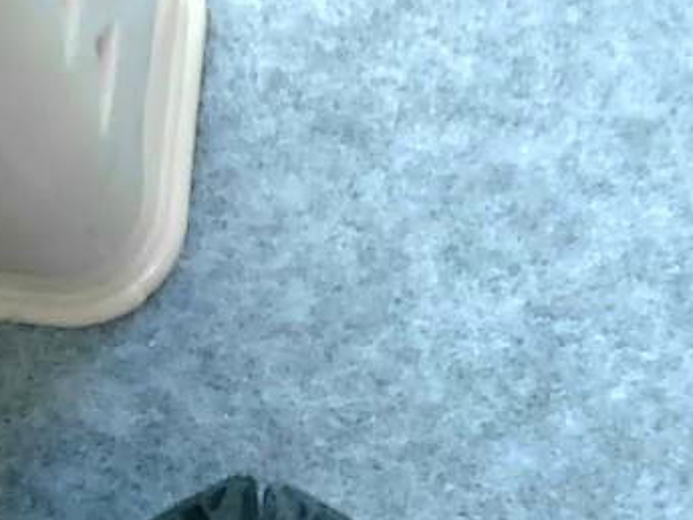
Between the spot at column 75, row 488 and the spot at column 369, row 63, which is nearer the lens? the spot at column 75, row 488
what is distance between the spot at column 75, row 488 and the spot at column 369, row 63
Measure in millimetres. 87mm
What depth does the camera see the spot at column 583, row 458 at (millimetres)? 144mm
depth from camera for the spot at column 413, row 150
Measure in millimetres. 158mm
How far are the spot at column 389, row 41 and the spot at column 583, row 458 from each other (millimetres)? 79mm
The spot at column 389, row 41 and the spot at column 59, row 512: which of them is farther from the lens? the spot at column 389, row 41
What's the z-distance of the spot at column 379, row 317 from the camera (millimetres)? 150mm
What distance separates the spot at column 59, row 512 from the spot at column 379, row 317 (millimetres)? 60mm
